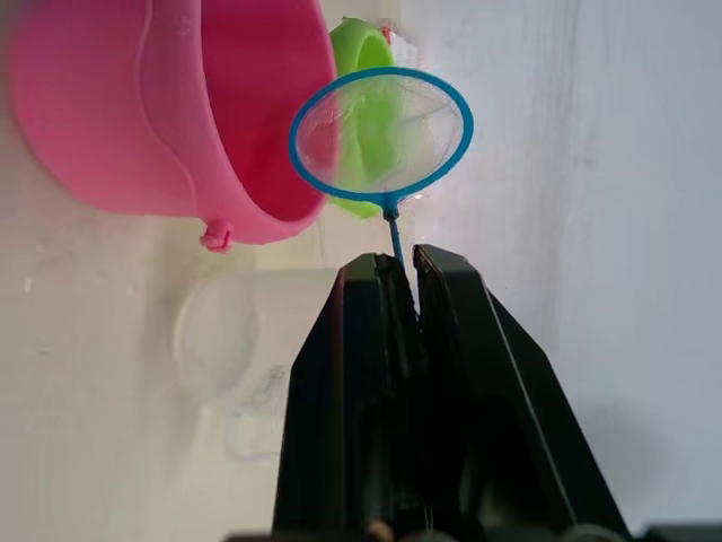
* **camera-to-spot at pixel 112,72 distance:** 130mm.
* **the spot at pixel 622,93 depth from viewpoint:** 630mm.
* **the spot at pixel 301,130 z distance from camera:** 158mm.
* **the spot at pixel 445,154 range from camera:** 173mm.
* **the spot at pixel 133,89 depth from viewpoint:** 130mm.
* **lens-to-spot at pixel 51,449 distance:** 184mm.
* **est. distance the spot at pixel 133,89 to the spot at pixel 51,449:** 154mm.
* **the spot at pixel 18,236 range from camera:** 164mm.
